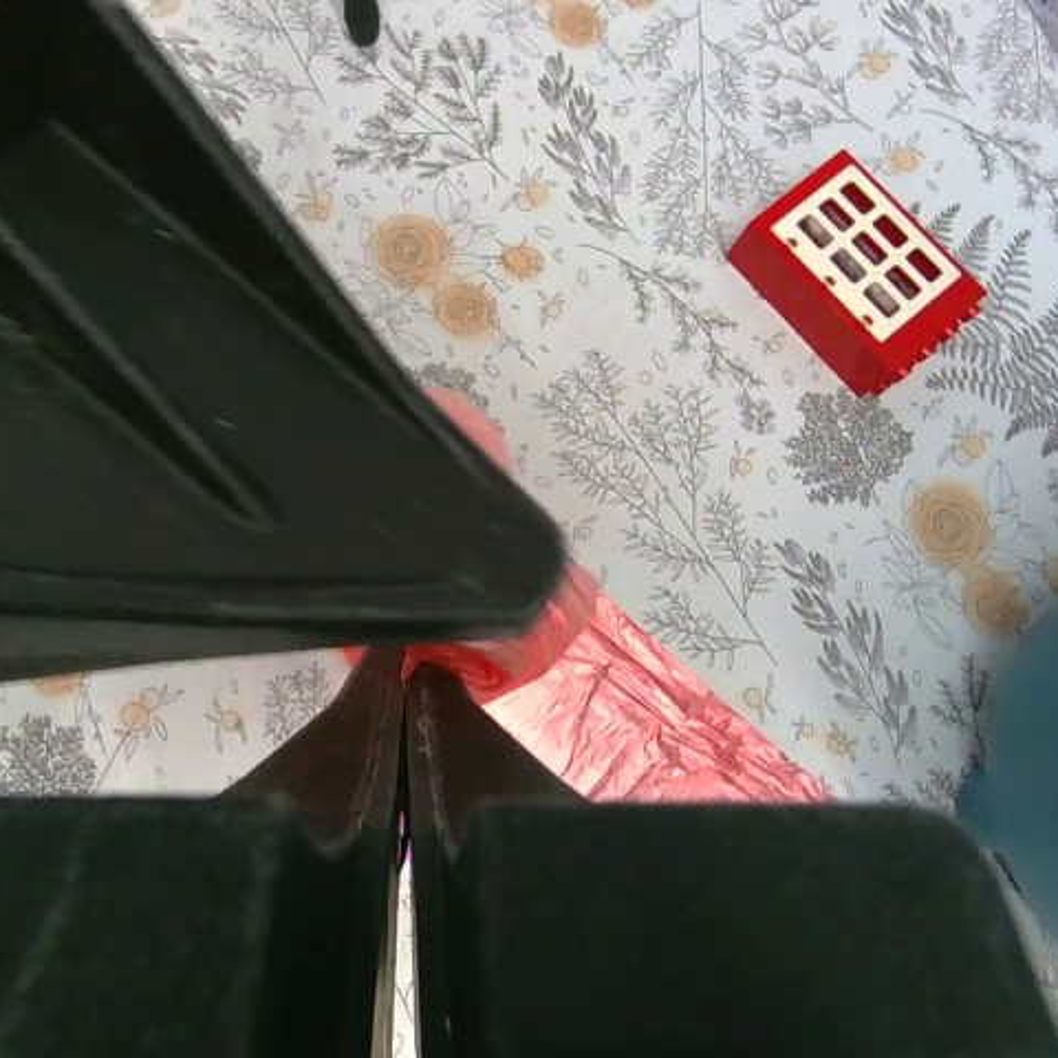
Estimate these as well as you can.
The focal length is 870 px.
the white grid physical width: 7.3 cm
the white grid range from camera: 39.0 cm
